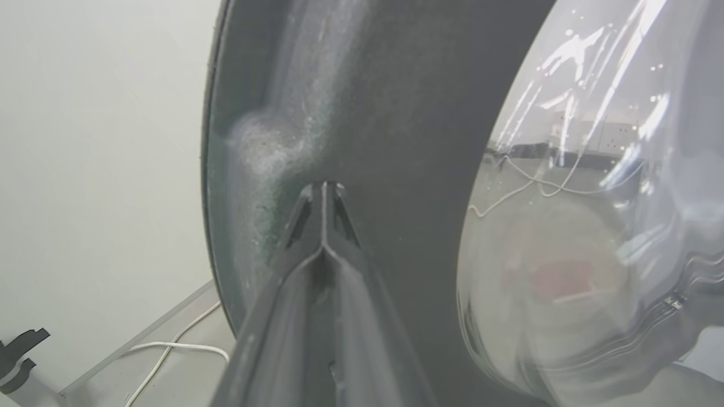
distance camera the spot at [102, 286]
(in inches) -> I'd estimate 27.1 in.
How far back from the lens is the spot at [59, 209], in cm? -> Roughly 60.3 cm.
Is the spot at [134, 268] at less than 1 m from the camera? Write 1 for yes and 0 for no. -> 1
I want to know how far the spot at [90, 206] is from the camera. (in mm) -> About 638 mm.
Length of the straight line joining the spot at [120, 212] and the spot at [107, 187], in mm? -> Best guess: 58 mm.
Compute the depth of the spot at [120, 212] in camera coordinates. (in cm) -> Around 67.0 cm.
